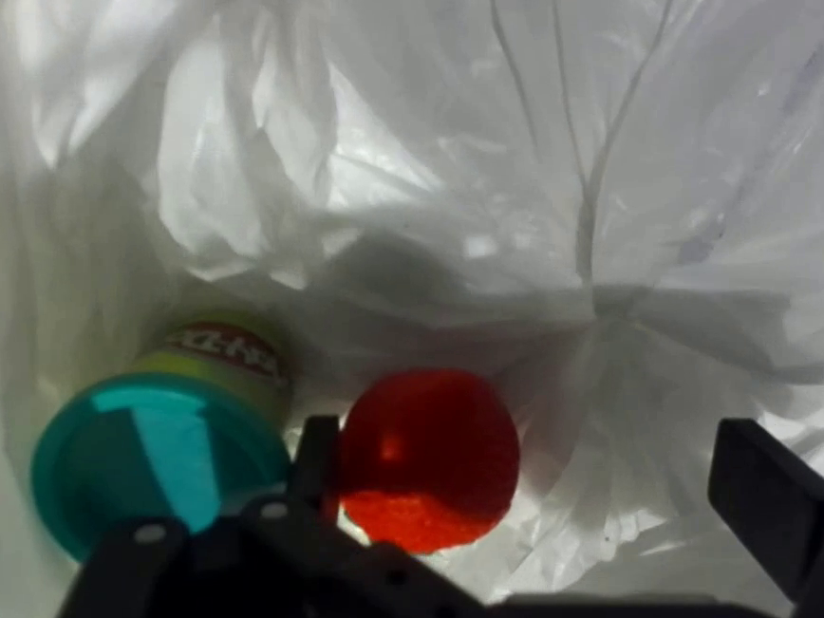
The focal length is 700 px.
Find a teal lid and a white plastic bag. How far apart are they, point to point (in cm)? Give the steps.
Teal lid: at (156, 447), depth ≈ 13.9 cm
White plastic bag: at (628, 202), depth ≈ 15.8 cm
Offset across the image ≈ 11.4 cm
Depth offset = 15.8 − 13.9 = 1.9 cm
Straight-line distance = √(offset across the image² + depth offset²) = √(11.4² + 1.9²) = 11.6 cm
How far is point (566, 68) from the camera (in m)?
0.148
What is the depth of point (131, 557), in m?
0.101
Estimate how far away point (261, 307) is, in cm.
16.8
